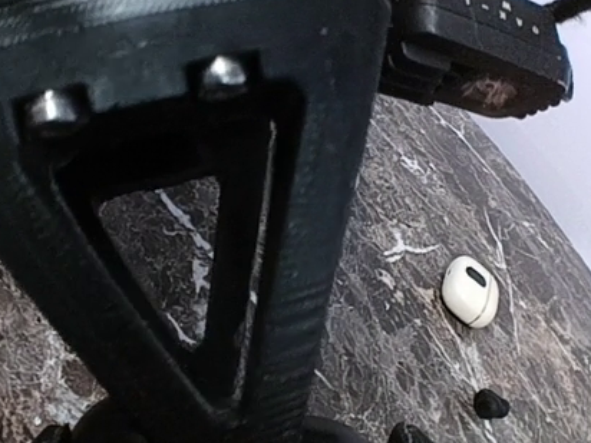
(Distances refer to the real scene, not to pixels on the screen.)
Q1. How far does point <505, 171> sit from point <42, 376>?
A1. about 55.6 centimetres

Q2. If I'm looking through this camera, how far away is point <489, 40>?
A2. about 10.3 centimetres

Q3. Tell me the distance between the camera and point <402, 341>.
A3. about 28.5 centimetres

